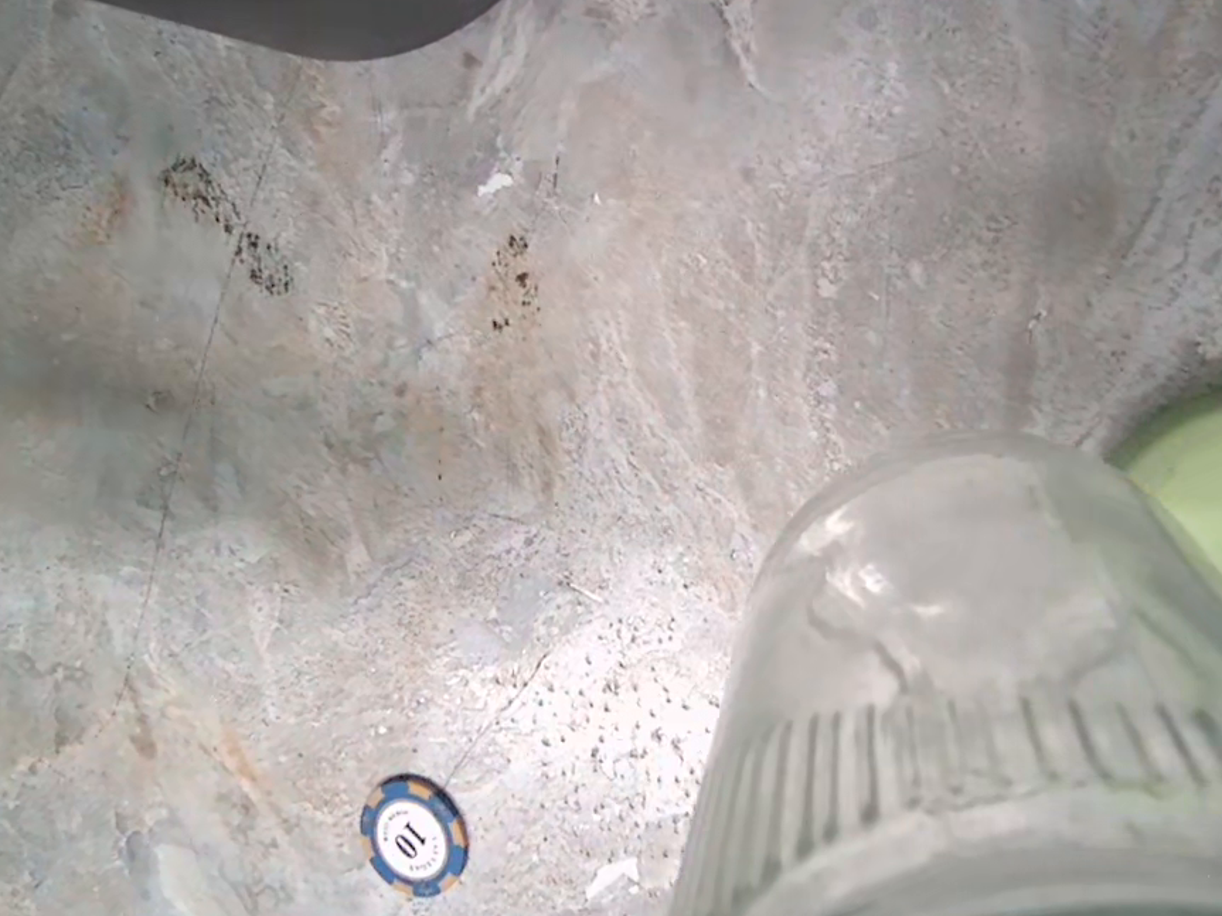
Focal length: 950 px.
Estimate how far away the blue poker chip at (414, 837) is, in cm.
30.9
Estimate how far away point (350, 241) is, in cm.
29.4
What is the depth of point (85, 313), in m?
0.325
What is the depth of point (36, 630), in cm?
35.6
